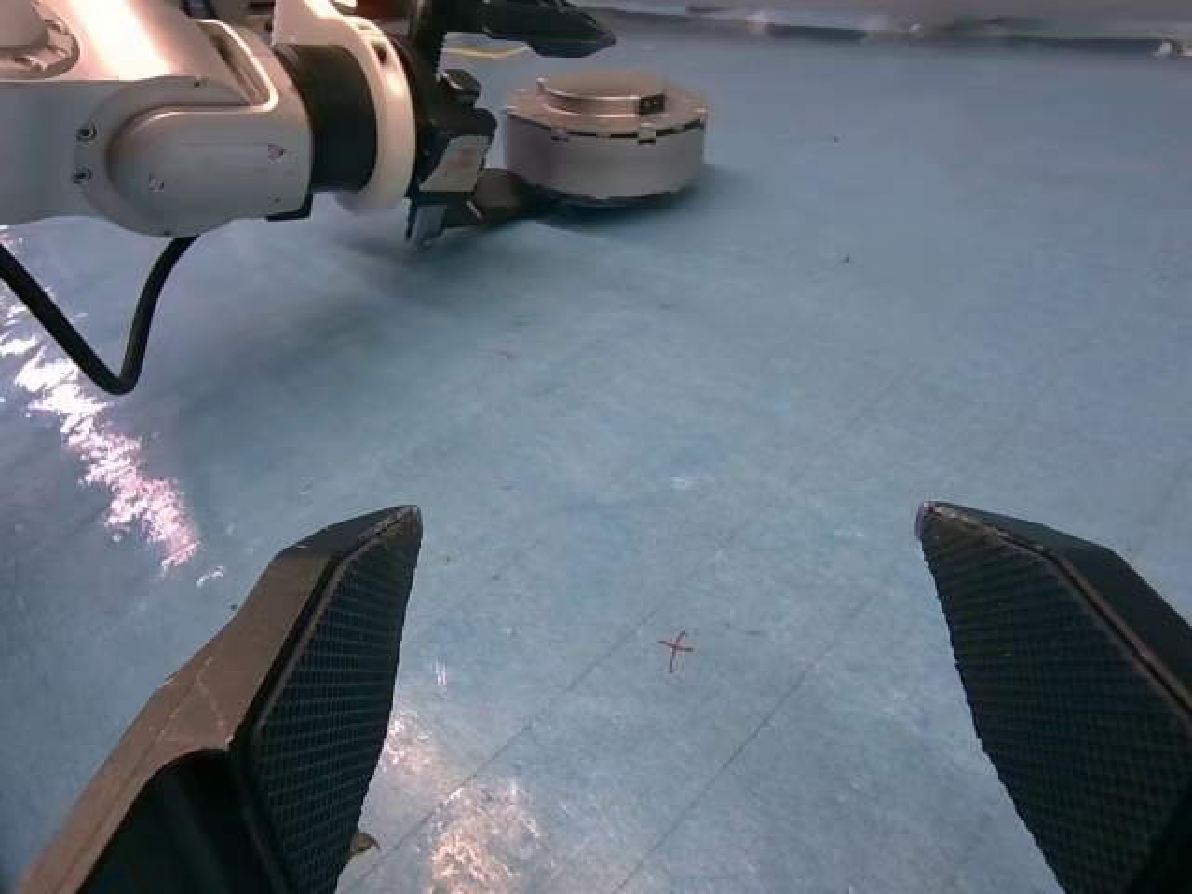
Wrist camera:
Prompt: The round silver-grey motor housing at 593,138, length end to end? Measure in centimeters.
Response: 9.3 cm

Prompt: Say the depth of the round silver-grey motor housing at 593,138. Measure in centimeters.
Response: 32.2 cm

